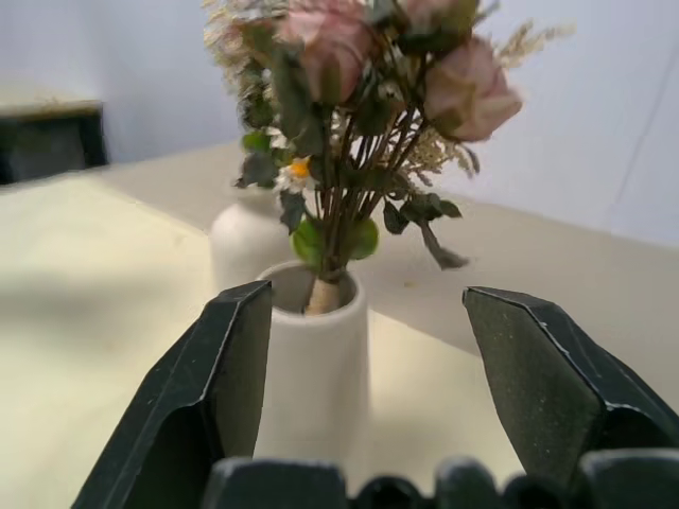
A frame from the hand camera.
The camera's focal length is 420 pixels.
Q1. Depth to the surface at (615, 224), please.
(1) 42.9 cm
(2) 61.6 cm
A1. (2) 61.6 cm

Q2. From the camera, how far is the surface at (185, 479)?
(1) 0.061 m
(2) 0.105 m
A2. (1) 0.061 m

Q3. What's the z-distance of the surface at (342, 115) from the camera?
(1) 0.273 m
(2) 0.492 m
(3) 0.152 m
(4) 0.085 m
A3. (3) 0.152 m

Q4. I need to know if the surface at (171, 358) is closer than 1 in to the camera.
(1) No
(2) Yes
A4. (1) No

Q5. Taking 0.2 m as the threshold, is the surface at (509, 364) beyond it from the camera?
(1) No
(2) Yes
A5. (1) No

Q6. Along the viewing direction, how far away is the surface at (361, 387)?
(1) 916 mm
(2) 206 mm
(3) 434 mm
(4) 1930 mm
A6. (2) 206 mm

